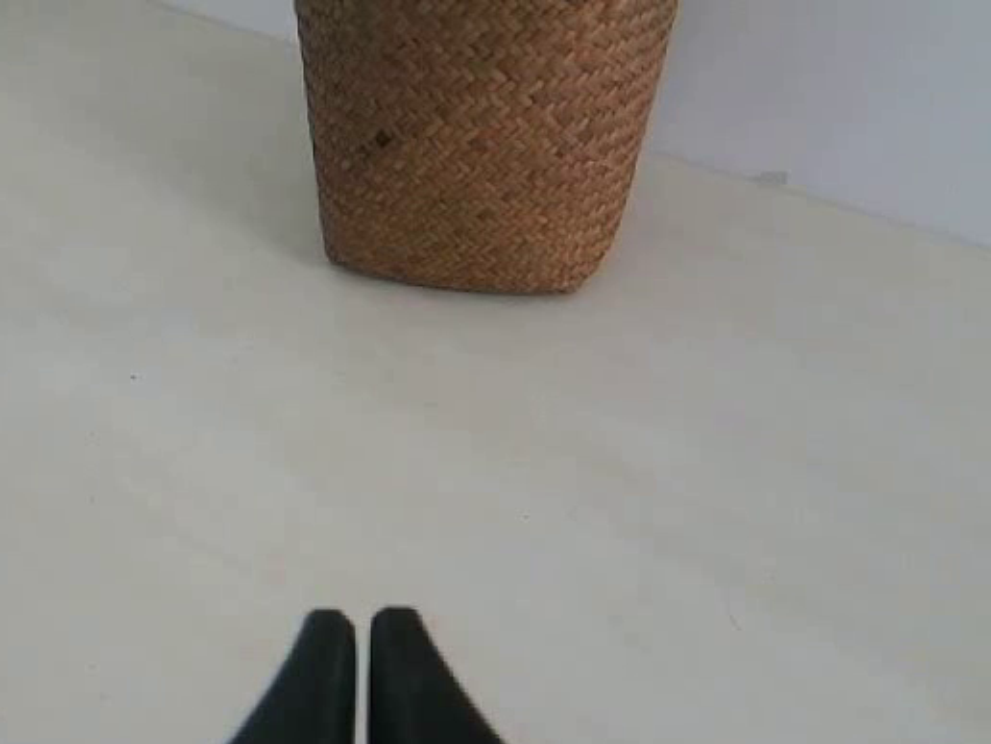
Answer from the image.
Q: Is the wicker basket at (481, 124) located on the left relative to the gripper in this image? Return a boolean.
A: False
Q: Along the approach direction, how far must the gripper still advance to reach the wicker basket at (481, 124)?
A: About 413 mm
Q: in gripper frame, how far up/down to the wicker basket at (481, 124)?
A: Up by 44 mm
